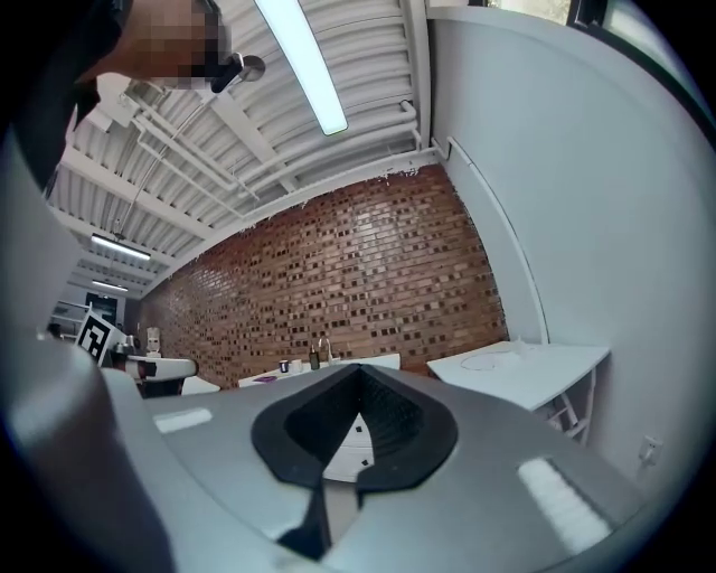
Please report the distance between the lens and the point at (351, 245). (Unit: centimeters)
145.0
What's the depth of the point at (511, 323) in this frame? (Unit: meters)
0.939
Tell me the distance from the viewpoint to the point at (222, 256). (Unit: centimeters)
190.4
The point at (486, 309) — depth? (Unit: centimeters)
107.6
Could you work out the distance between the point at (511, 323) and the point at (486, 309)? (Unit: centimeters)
21.4
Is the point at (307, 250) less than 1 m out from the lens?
No.
